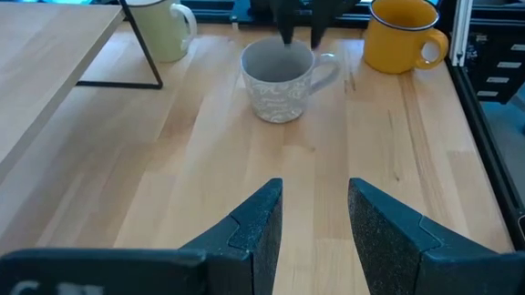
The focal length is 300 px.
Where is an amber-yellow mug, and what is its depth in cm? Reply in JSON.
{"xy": [405, 15], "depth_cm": 51.3}
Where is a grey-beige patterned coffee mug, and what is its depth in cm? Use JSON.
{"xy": [279, 66], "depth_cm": 46.4}
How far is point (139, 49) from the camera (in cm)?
58.3
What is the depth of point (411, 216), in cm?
7.4
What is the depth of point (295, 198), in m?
0.387
